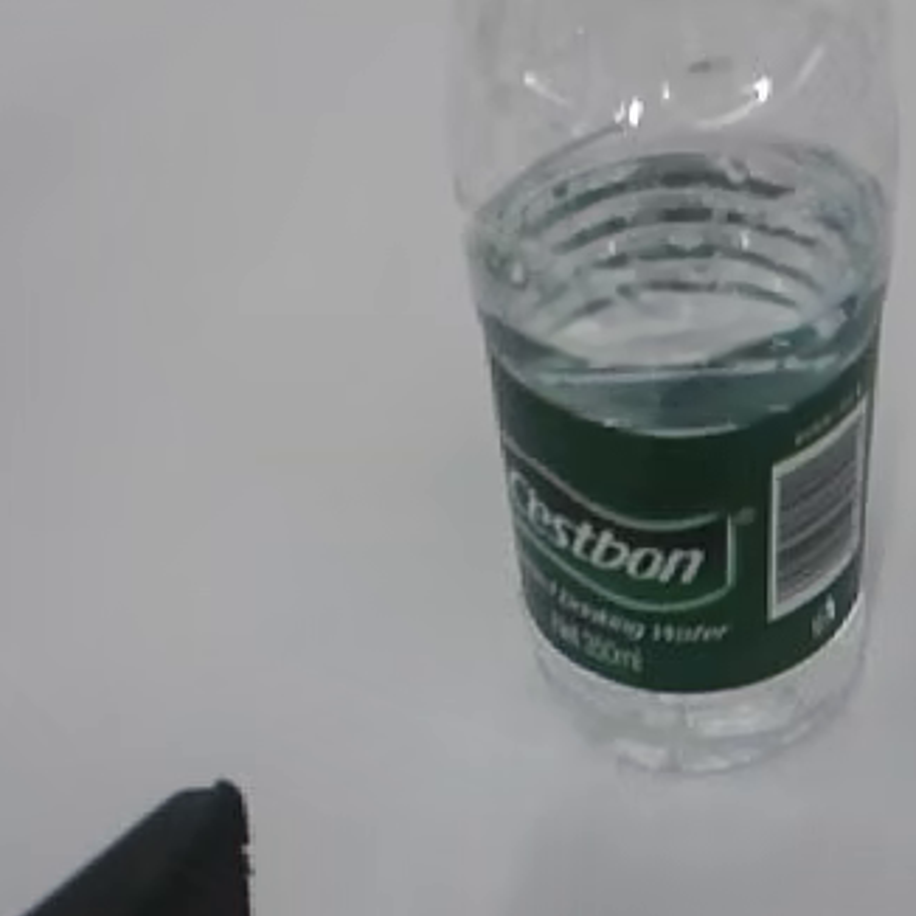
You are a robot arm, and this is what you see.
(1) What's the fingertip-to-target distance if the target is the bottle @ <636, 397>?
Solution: ~7.2 cm.
